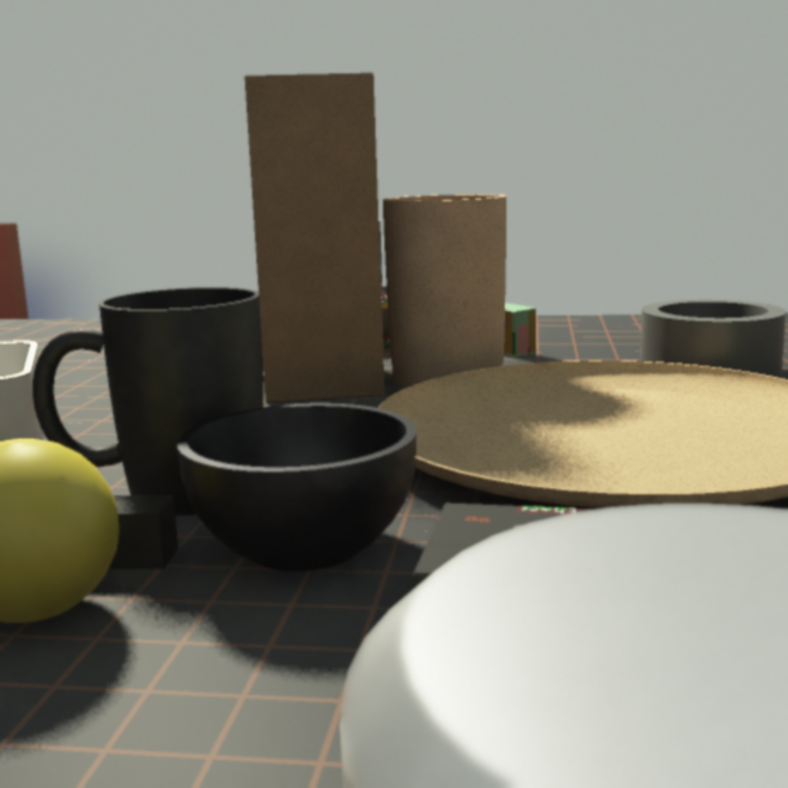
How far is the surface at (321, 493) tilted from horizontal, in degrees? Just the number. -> 85
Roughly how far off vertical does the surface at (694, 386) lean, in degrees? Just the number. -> 68
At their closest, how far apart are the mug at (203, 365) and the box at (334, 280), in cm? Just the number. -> 14
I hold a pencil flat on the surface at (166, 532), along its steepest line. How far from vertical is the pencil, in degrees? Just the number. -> 1
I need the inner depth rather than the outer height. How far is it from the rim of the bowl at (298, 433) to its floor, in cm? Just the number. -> 5
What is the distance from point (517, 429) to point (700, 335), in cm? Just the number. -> 17
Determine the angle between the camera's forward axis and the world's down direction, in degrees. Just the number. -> 76
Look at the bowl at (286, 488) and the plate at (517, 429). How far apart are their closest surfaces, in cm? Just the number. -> 3
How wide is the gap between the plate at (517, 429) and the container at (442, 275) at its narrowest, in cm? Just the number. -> 2
